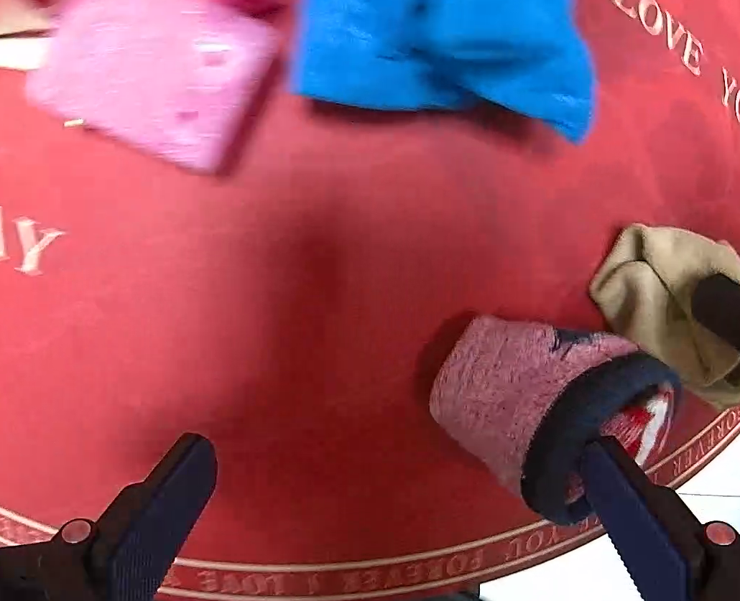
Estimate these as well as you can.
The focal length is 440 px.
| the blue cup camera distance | Blue cup not visible |
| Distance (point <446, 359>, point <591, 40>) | 5.2 inches |
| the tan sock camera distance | 5.3 inches |
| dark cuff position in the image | <567, 426> |
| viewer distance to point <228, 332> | 5.3 inches |
